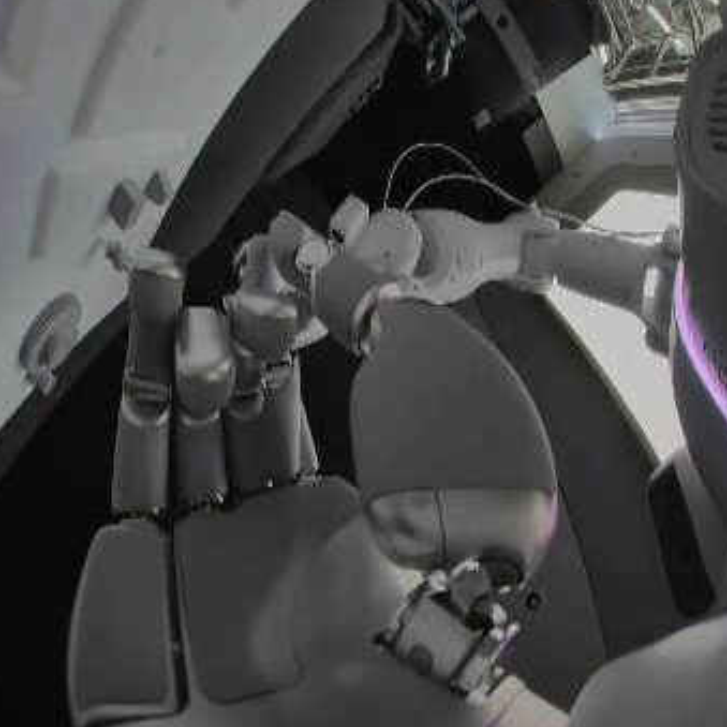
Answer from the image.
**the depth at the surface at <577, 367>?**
187.5 centimeters

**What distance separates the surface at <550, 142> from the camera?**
263.4 centimeters

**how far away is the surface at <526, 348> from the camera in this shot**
224.6 centimeters

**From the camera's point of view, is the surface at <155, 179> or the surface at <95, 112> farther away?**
the surface at <155, 179>

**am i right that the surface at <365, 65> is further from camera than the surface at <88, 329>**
yes

